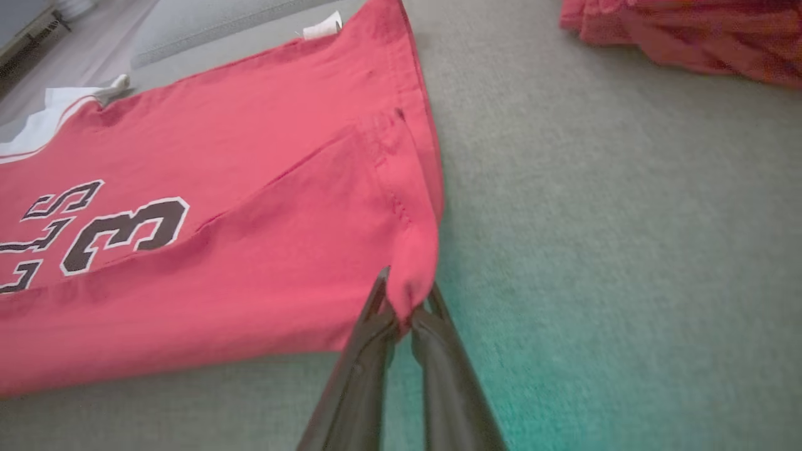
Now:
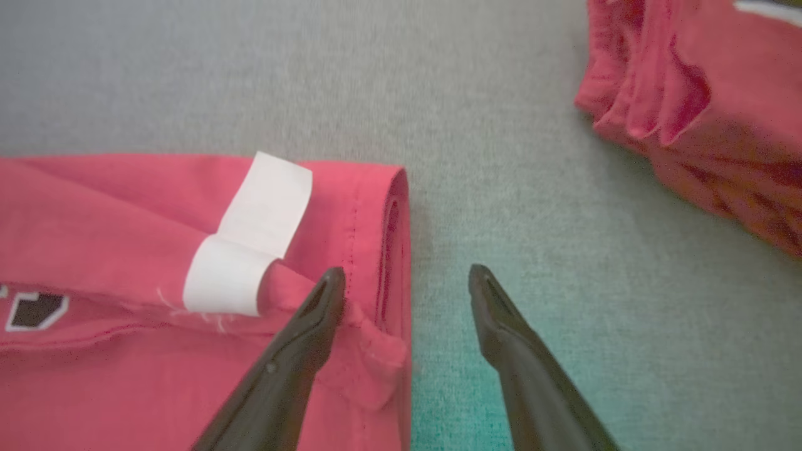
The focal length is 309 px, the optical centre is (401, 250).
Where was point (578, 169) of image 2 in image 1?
[577, 70]
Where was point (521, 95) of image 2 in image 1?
[514, 36]
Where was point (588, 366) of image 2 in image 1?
[630, 202]
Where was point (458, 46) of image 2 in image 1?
[453, 19]
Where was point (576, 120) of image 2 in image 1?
[565, 40]
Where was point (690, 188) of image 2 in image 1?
[678, 52]
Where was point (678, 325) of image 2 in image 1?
[706, 157]
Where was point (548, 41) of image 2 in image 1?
out of view
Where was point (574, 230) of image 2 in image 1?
[586, 109]
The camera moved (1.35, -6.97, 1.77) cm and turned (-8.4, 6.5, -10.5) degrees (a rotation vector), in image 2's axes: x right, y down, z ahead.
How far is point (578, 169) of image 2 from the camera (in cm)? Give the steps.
Match in image 1: (577, 70)
Lens distortion: small
With the camera's turn undone = (577, 70) rotated by (8.4, -6.5, 10.5) degrees = (581, 53)
Parallax in y = 53 - 169 = -116 px
Pixels from centre = 53 - 250 = -197 px
Depth = (focal length * move down - pixels from centre * move ahead) / parallax = (309 * (-6.97) - (-197) * 1.77) / (-116) = (-2153.73 - (-348.69)) / (-116) = -1805.04 / (-116) = 15.6 cm
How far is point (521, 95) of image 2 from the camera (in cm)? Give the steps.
Match in image 1: (514, 36)
Lens distortion: small
With the camera's turn undone = (514, 36) rotated by (8.4, -6.5, 10.5) degrees = (530, -3)
Parallax in y = -3 - 95 = -98 px
Pixels from centre = -3 - 250 = -253 px
Depth = (focal length * move down - pixels from centre * move ahead) / parallax = (309 * (-6.97) - (-253) * 1.77) / (-98) = (-2153.73 - (-447.81)) / (-98) = -1705.92 / (-98) = 17.4 cm
